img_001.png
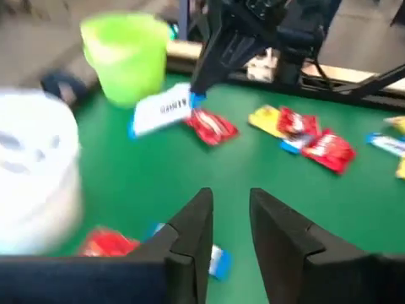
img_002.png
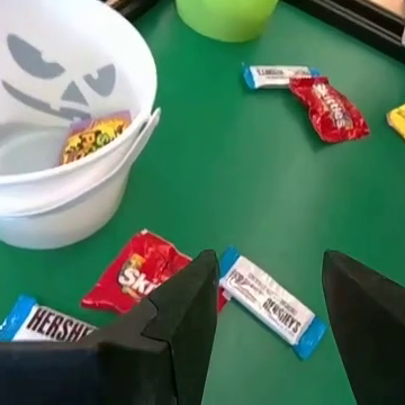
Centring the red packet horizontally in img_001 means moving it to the left.
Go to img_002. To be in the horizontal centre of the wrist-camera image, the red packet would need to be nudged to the right.
